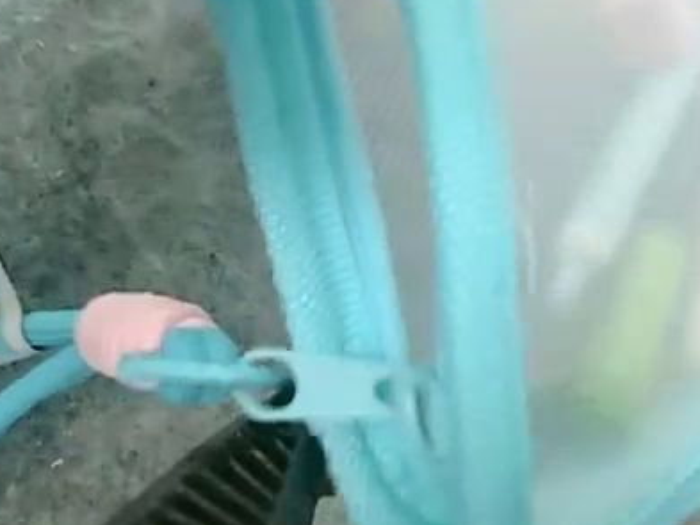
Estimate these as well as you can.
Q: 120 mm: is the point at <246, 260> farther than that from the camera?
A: Yep
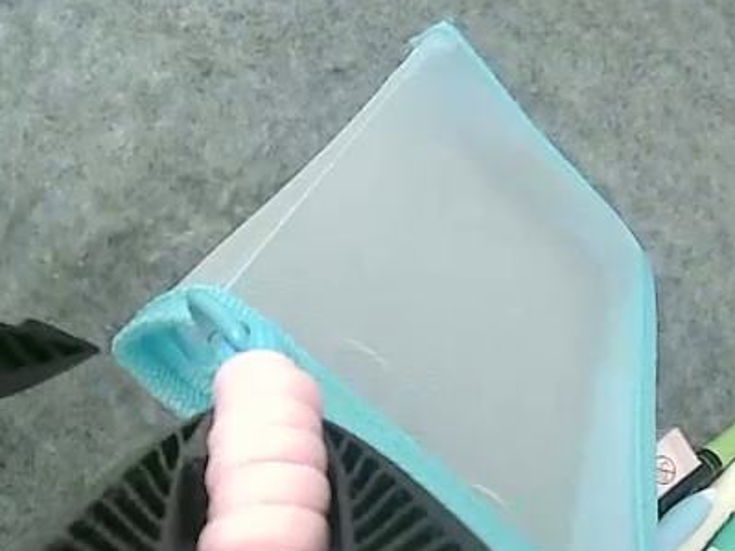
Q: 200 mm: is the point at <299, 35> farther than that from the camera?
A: Yep
